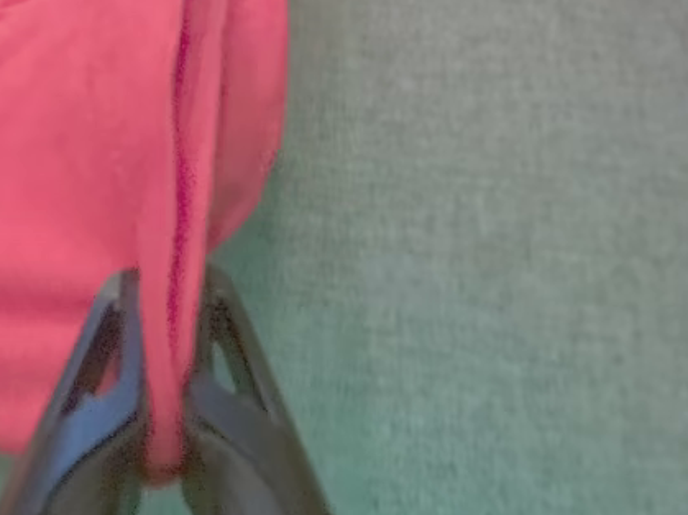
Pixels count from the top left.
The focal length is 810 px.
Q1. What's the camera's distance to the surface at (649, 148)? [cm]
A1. 16.6cm

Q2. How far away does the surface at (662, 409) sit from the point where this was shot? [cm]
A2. 14.6cm

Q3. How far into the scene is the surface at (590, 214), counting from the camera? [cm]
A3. 15.8cm

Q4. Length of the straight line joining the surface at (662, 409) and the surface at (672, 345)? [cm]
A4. 1.2cm

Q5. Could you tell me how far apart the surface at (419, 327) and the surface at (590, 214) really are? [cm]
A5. 3.9cm

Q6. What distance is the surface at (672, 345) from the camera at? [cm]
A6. 15.1cm

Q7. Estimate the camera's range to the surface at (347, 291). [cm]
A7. 14.5cm

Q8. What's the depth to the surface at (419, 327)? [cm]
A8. 14.5cm

